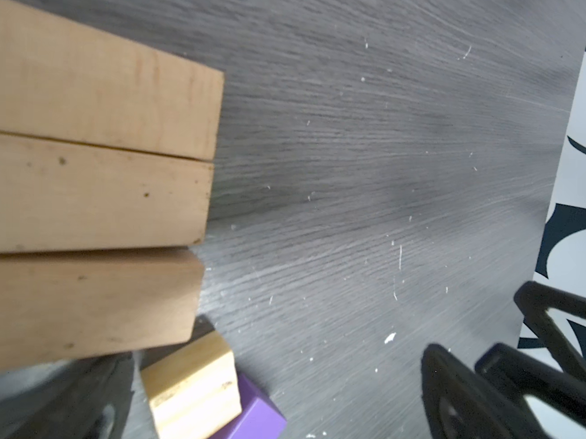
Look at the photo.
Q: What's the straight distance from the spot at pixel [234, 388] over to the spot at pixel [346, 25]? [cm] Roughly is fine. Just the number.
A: 15
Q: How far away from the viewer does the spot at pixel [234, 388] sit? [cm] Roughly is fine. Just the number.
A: 12
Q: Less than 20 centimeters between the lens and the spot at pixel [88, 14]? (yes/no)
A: Yes.
